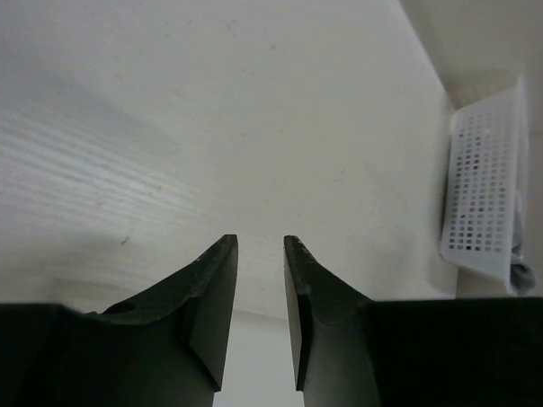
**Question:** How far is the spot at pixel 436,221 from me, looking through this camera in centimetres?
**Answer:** 58 centimetres, roughly.

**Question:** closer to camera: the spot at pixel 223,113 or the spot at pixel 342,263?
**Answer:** That's the spot at pixel 223,113.

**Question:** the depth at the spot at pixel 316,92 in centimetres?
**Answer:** 30 centimetres, roughly.

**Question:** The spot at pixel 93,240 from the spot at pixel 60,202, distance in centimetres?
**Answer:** Straight line: 2 centimetres.

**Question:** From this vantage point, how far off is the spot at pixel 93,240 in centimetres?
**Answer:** Roughly 16 centimetres from the viewpoint.

